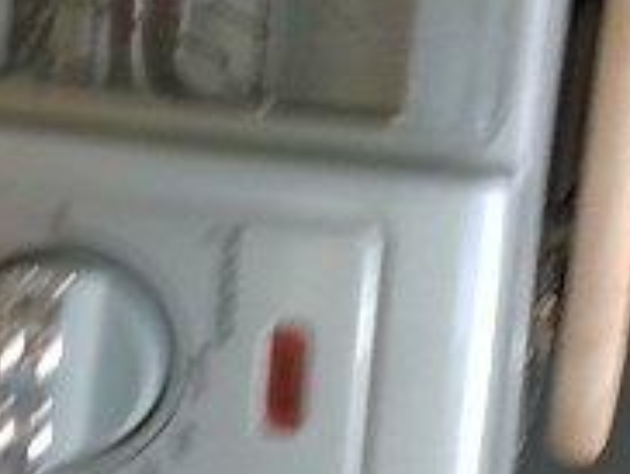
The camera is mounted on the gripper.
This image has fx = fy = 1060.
Input: Distance of pixel (105,46) from the lens? Reply in plain English.
Output: Close to 18.9 centimeters.
Input: Quick check: how far is pixel (295,472) from pixel (313,198)? Reply in plain English.
Output: It comes to 4.7 centimeters.
Input: what's the real distance pixel (105,46) to pixel (351,122)
Reply in plain English.
Output: Straight line: 4.6 centimeters.
Input: Could you estimate how far pixel (465,126) is from the camera? Reply in plain English.
Output: I'd say 18.3 centimeters.
